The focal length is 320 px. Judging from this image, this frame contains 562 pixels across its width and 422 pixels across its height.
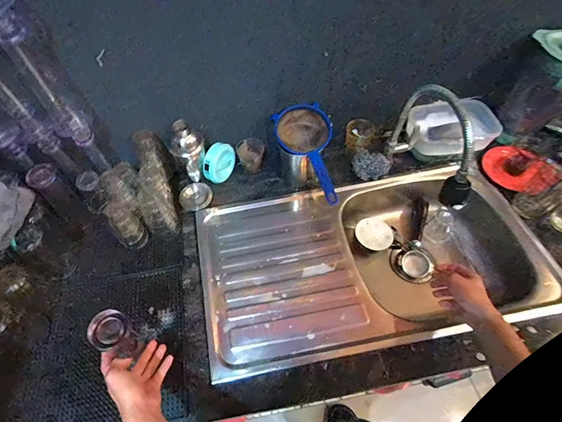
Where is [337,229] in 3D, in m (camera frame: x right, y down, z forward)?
(0.132, 0.045, 0.785)

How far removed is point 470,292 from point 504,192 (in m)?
0.373

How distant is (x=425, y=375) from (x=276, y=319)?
0.294 metres

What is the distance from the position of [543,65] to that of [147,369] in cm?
102.2

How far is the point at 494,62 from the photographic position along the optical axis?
799mm

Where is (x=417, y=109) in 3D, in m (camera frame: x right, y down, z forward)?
(0.380, -0.286, 0.944)

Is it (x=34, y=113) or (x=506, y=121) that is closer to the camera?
(x=34, y=113)

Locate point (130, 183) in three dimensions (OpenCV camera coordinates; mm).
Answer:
(-370, -68, 738)

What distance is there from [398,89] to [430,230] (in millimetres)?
389

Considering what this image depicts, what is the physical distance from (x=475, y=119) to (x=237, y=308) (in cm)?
76.7

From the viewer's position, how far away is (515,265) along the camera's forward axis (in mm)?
837

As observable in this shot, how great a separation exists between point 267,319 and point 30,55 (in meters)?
0.664

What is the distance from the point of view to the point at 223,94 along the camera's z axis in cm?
77.5

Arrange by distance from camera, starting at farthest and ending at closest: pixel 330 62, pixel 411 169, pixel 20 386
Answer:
pixel 411 169 > pixel 330 62 > pixel 20 386

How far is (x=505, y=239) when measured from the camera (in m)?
0.833

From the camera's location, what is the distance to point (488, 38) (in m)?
0.929

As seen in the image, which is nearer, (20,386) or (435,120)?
(20,386)

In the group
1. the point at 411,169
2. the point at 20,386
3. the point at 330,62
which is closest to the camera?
the point at 20,386

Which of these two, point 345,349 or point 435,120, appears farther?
point 435,120

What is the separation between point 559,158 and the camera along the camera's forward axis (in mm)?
868

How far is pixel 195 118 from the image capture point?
797 mm

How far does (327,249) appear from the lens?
29.68 inches

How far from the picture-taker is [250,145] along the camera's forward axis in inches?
33.75
